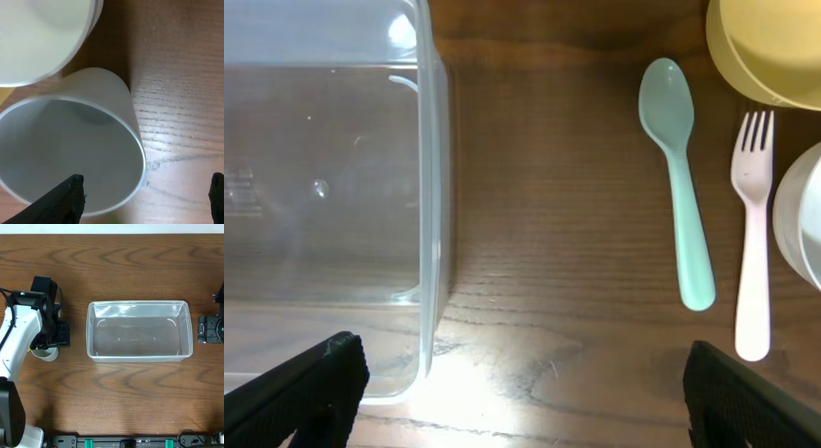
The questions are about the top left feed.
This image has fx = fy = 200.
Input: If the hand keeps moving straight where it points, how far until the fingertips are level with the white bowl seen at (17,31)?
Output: Estimated 4.7 cm.
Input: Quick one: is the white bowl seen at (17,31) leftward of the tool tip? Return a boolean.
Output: true
